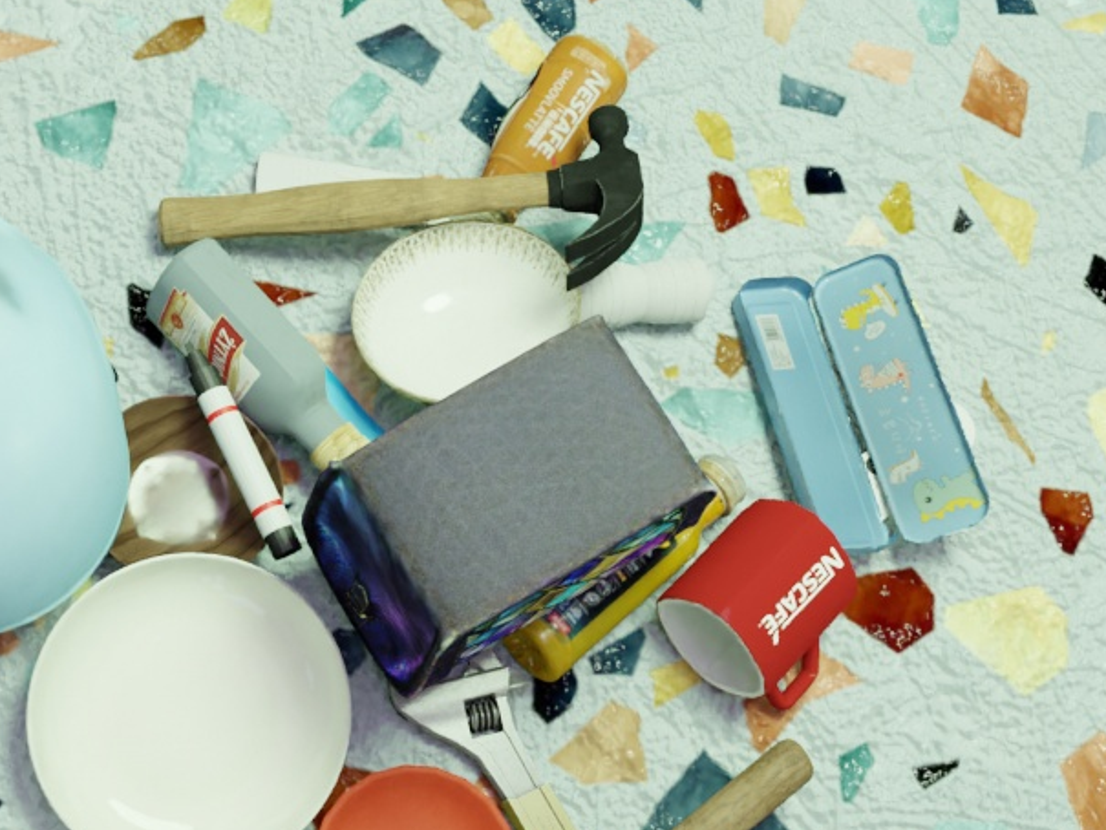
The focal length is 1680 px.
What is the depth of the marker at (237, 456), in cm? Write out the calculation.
Opposite edges: (193, 353), (289, 557)
Physical span across the line of sight ≈ 13.5 cm
Apparent span = √((289 - 193)² + (557 - 353)²) = 225 px
Distance = focal length × physical span / apparent span = 1680 × 13.5 / 225 = 100.8 cm
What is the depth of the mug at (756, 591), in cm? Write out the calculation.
Opposite edges: (835, 536), (700, 678)
Physical span across the line of sight ≈ 12.4 cm
Apparent span = √((835 - 700)² + (678 - 536)²) = 196 px
Distance = focal length × physical span / apparent span = 1680 × 12.4 / 196 = 106.3 cm
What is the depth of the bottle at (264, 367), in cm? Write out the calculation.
Opposite edges: (169, 263), (348, 456)
Physical span across the line of sight ≈ 16.2 cm
Apparent span = √((348 - 169)² + (456 - 263)²) = 263 px
Distance = focal length × physical span / apparent span = 1680 × 16.2 / 263 = 103.5 cm
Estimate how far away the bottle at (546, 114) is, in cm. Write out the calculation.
Opposite edges: (586, 36), (493, 176)
Physical span across the line of sight ≈ 11.4 cm
Apparent span = √((586 - 493)² + (176 - 36)²) = 168 px
Distance = focal length × physical span / apparent span = 1680 × 11.4 / 168 = 114.0 cm
